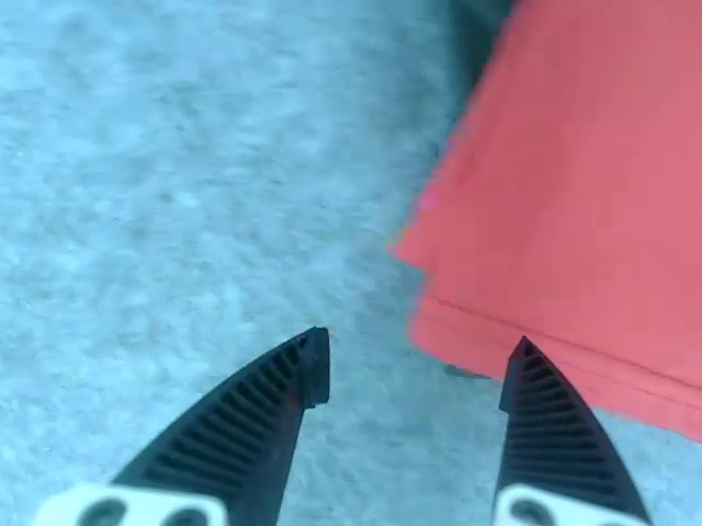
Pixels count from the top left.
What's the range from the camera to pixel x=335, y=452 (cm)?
About 21.4 cm
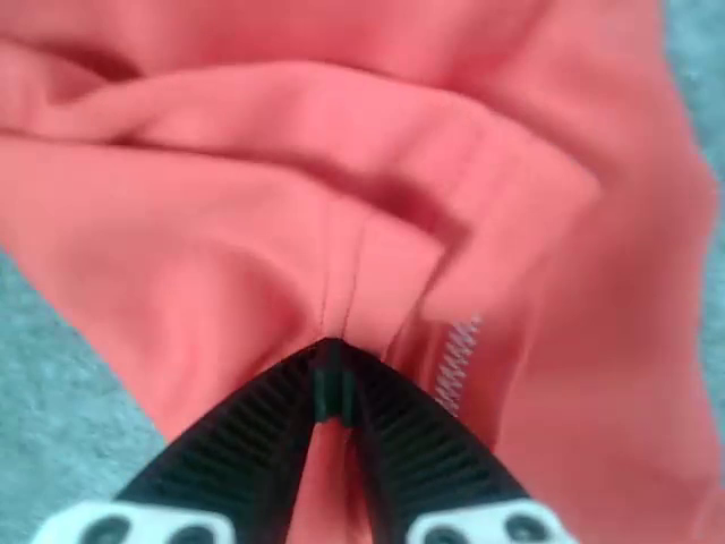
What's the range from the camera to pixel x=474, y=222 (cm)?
About 10.8 cm
